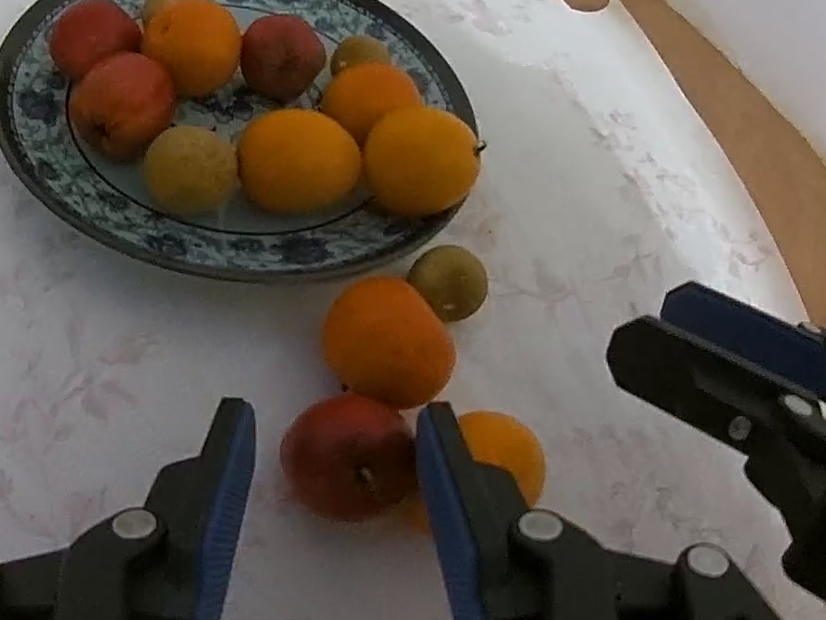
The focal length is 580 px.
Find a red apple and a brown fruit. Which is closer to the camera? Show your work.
Red apple: at (346, 459), depth ~ 11.8 cm
Brown fruit: at (448, 284), depth ~ 16.6 cm
Depths: 11.8 < 16.6
Closer: red apple
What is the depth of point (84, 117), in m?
0.153
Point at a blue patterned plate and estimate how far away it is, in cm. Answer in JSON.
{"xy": [76, 184], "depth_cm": 15.6}
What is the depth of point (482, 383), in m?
0.173
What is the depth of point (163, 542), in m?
0.075
